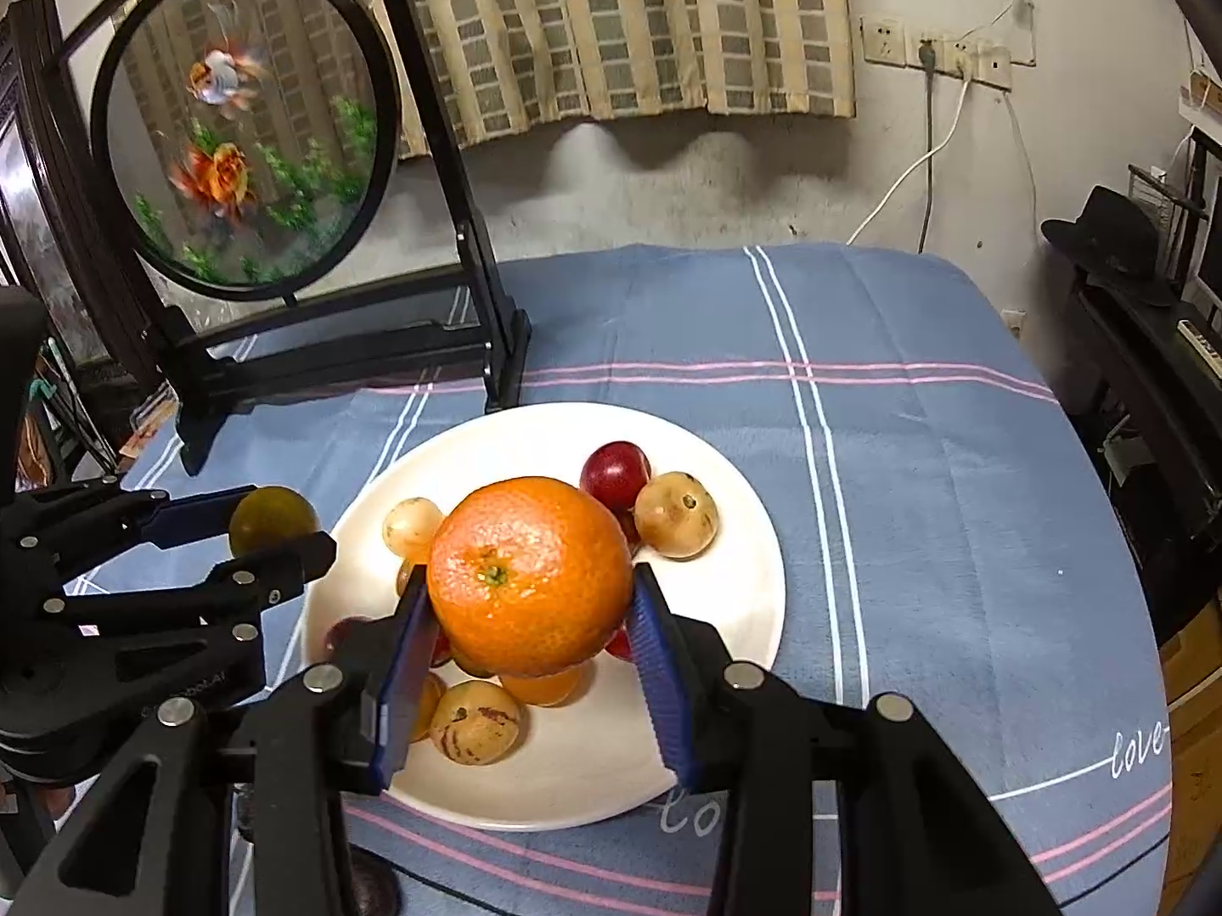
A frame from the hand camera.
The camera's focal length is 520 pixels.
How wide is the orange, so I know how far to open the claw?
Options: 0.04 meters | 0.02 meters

0.04 meters

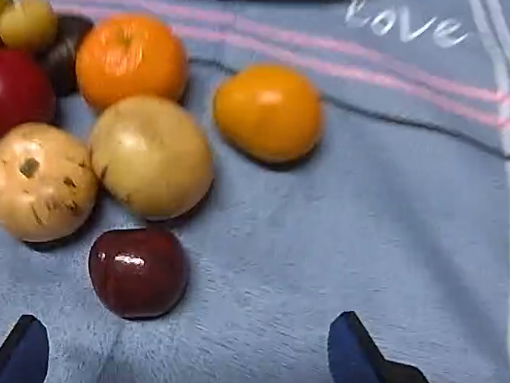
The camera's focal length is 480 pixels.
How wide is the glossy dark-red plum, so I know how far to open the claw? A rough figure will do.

0.03 meters.

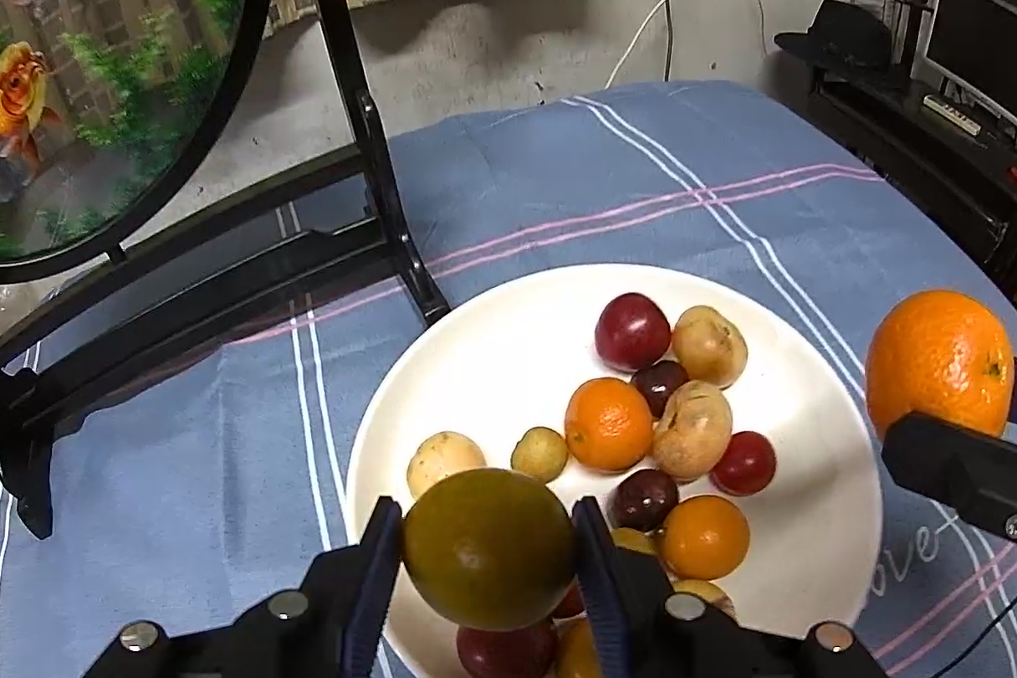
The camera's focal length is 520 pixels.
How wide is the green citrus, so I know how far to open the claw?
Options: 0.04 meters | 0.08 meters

0.04 meters

